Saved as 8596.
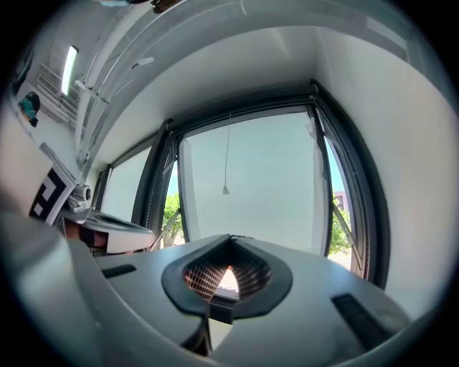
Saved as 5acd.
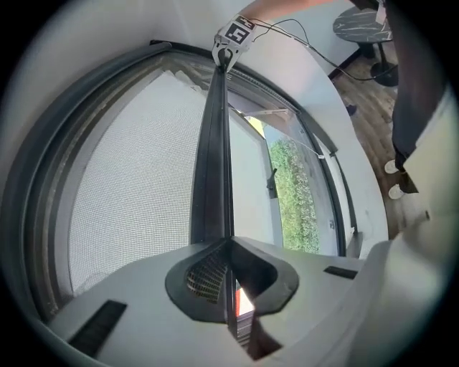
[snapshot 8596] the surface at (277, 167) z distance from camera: 48.6cm
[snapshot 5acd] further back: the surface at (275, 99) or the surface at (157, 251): the surface at (275, 99)
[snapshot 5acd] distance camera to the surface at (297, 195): 333.3cm
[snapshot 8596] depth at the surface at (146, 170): 50.4cm
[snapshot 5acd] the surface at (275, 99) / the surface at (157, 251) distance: 78.8cm
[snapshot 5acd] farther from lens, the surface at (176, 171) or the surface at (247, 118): the surface at (247, 118)
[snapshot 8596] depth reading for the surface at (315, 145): 41.1cm
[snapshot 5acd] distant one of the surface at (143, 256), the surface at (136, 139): the surface at (136, 139)
